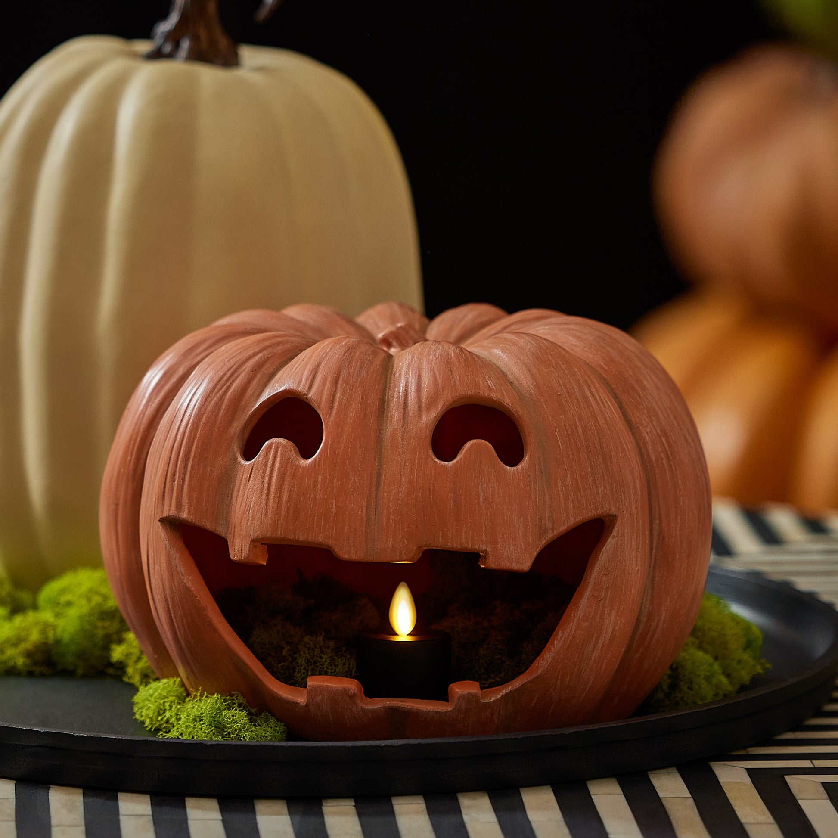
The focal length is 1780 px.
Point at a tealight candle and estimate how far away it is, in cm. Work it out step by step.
Location: (405, 656)
Edge pixels: (395, 589), (413, 697)
Span in the image = √((413 − 395)² + (697 − 589)²) = 109 px
True span ≈ 4.2 cm
Distance = focal length × true span ÷ span in the image = 1780 × 4.2 ÷ 109 = 68.6 cm
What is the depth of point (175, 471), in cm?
68.1
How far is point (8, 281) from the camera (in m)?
0.857
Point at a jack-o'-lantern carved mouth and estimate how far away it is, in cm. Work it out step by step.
Location: (359, 595)
Edge pixels: (215, 602), (571, 598)
Span in the image = √((571 − 215)² + (602 − 598)²) = 356 px
True span ≈ 14.5 cm
Distance = focal length × true span ÷ span in the image = 1780 × 14.5 ÷ 356 = 72.5 cm
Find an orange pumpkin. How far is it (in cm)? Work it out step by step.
Location: (405, 492)
Edge pixels: (104, 479), (707, 517)
Span in the image = √((707 − 104)² + (517 − 479)²) = 604 px
True span ≈ 23.1 cm
Distance = focal length × true span ÷ span in the image = 1780 × 23.1 ÷ 604 = 68.1 cm
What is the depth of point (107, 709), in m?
0.722
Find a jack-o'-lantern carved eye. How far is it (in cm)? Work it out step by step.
Location: (477, 429)
Edge pixels: (433, 429), (520, 437)
Span in the image = √((520 − 433)² + (437 − 429)²) = 87 px
True span ≈ 3.6 cm
Distance = focal length × true span ÷ span in the image = 1780 × 3.6 ÷ 87 = 73.7 cm
